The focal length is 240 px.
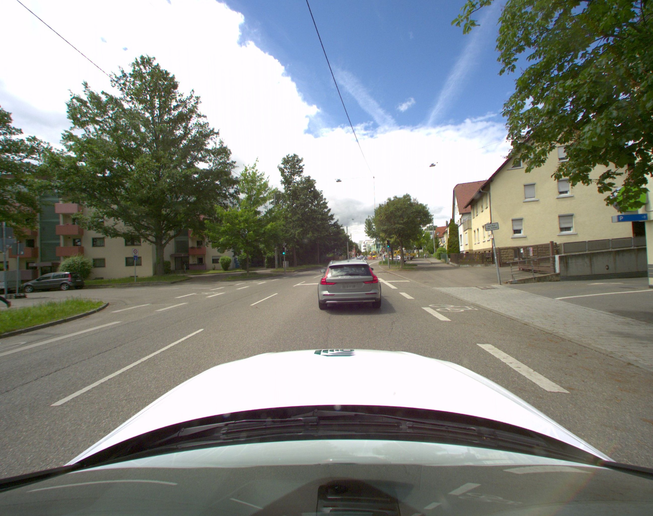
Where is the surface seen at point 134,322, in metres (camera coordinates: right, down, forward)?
(-5.68, 1.89, 7.06)

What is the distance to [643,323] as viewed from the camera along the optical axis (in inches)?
207

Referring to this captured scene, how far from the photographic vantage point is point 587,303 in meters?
7.01

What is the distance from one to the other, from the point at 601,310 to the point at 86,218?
130 ft

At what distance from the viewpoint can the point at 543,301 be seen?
7652 mm

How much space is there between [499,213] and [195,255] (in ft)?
138

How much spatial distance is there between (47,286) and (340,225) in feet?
132

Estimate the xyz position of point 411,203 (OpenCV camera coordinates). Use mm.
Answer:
(7519, -4947, 23011)

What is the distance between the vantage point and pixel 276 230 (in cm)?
2548

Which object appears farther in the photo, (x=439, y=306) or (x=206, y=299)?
(x=206, y=299)

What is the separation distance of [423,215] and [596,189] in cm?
1826

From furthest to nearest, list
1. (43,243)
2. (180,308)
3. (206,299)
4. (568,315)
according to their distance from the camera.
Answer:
(43,243)
(206,299)
(180,308)
(568,315)

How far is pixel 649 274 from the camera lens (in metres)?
9.42

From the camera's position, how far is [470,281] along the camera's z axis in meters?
13.2

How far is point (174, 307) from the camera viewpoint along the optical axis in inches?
366

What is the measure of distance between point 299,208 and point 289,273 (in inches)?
402

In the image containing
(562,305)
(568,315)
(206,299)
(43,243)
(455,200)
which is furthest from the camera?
(455,200)

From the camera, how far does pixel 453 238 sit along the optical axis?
39.1 m

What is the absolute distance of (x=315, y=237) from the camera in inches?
1818

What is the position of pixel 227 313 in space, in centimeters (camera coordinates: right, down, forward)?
(-319, 173, 751)

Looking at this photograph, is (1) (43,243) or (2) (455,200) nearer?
(1) (43,243)

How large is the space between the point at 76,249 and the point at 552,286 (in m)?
46.5

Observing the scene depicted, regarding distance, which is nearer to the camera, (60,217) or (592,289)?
(592,289)
